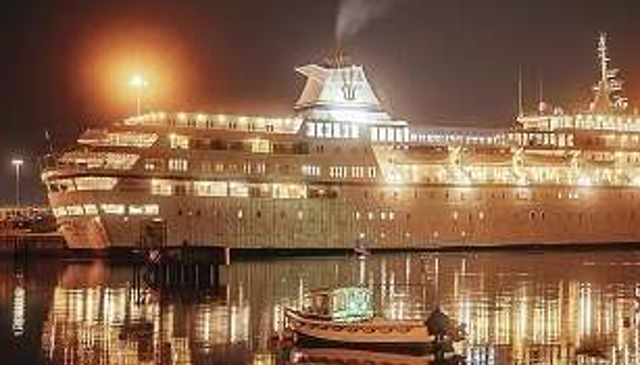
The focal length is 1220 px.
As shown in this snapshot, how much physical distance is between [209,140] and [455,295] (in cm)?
2403

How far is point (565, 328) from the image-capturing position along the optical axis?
3958cm

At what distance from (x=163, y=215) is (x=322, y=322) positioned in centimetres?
3413

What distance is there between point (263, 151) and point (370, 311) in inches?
1354

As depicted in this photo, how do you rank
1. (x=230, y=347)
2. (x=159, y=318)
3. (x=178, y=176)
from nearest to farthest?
(x=230, y=347)
(x=159, y=318)
(x=178, y=176)

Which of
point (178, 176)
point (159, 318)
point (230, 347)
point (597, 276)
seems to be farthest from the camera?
point (178, 176)

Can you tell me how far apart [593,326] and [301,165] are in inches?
1303

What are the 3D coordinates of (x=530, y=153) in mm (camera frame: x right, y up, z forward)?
(13560, 1864, 77900)

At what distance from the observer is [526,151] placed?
7780 cm

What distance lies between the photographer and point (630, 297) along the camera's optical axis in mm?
48807

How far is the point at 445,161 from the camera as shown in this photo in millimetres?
75969

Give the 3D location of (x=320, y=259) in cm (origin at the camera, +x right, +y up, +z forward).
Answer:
(3, -436, 6954)

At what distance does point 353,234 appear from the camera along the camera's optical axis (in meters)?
73.2

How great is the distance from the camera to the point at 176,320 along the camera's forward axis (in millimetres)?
42899

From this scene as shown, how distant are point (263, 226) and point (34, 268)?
12.6 metres

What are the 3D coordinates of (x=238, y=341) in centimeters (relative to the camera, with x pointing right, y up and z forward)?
(-245, -484, 3789)

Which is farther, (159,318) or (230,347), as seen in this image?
(159,318)

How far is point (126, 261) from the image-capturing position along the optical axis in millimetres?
68257

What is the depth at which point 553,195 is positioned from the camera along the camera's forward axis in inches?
3069

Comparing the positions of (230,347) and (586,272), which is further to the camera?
(586,272)

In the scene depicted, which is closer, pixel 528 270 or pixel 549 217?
pixel 528 270

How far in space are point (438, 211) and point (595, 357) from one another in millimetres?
41228

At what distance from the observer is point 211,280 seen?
56364 mm
